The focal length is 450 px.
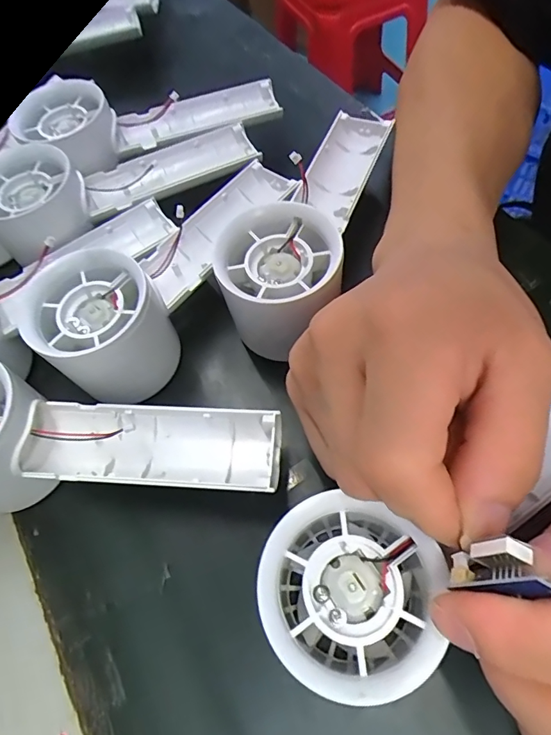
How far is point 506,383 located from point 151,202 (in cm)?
20.9

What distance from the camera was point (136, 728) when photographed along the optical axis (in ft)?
0.55

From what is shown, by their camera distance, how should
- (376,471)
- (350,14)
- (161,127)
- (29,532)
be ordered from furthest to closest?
(350,14) > (161,127) > (29,532) > (376,471)

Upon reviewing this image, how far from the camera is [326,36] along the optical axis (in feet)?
3.49

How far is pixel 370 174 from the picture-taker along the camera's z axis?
0.24m

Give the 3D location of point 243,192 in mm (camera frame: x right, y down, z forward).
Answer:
(-18, -99, 257)

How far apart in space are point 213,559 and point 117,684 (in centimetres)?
5.6

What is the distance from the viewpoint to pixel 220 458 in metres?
0.19

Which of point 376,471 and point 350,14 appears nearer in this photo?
point 376,471

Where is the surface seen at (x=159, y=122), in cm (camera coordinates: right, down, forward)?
(-7.2, -15.4, 28.3)

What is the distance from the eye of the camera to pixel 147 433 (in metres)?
0.20

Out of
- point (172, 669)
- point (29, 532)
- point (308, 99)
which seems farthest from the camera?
point (308, 99)

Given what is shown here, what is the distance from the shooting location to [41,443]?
18.9 cm

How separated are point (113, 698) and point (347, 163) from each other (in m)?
0.28

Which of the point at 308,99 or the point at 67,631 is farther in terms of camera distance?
the point at 308,99

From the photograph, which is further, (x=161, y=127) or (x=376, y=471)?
(x=161, y=127)

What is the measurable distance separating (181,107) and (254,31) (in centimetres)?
15.6

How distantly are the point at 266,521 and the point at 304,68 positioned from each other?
420mm

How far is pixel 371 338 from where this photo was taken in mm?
123

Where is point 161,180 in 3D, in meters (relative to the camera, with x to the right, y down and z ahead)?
(-0.069, -0.113, 0.275)

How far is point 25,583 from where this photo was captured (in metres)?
0.20

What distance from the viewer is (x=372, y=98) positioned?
147.5 cm

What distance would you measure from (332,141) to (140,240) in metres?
0.12
